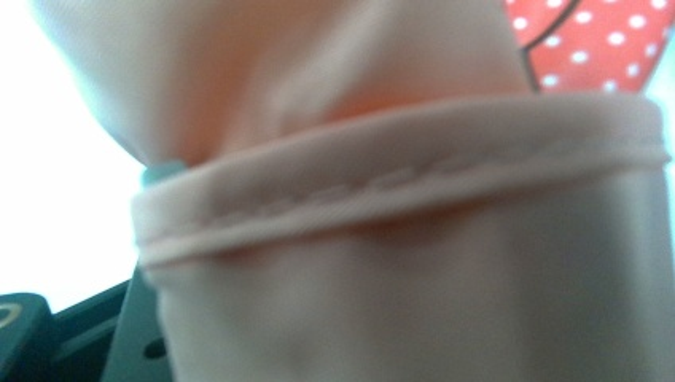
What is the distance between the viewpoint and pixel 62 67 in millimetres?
153

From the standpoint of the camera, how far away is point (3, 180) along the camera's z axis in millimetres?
141

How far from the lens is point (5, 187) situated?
13.9cm
